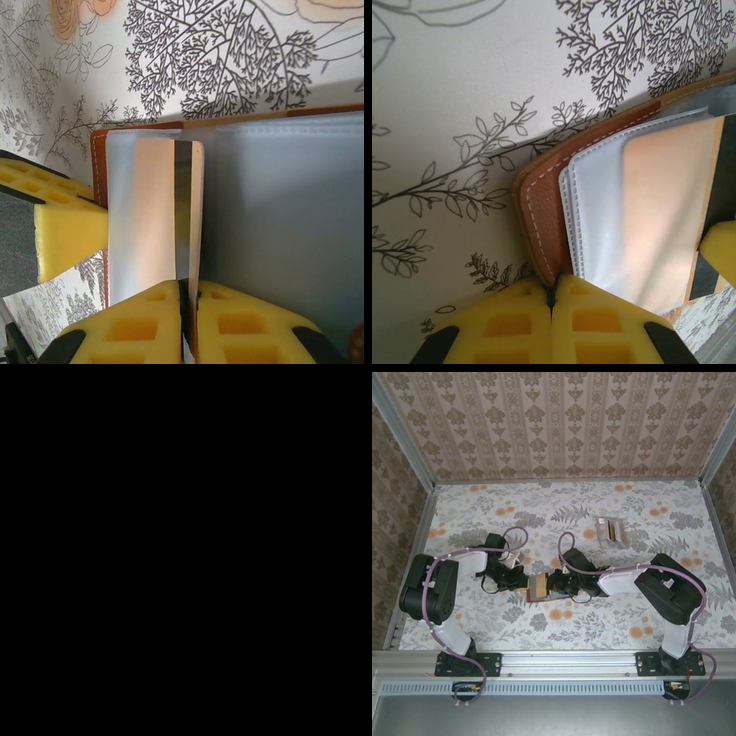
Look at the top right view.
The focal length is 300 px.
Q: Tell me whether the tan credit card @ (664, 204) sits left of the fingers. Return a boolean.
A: false
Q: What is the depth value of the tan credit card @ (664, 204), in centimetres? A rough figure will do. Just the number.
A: 10
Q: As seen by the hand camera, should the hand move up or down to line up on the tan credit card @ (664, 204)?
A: up
